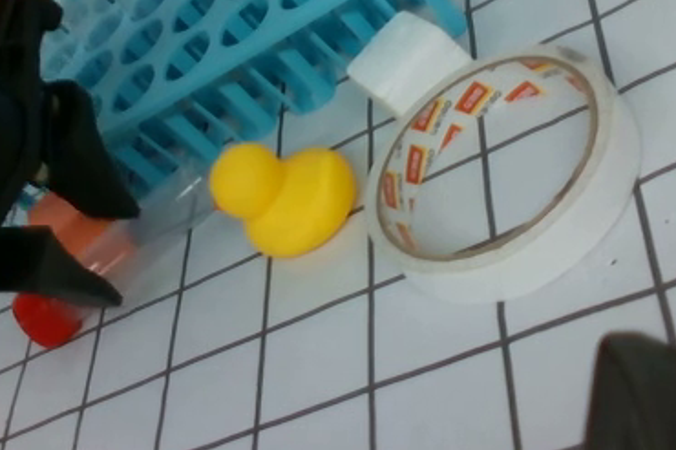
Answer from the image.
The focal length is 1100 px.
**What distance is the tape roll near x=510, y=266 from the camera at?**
about 0.31 meters

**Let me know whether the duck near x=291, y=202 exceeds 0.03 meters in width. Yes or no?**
yes

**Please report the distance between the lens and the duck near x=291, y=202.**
about 0.37 meters

